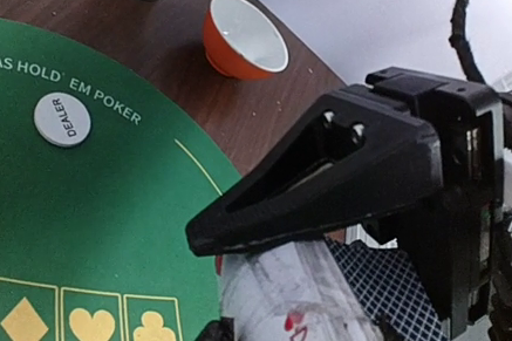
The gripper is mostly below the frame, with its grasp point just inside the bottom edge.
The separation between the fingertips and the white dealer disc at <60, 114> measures 26.1 cm.
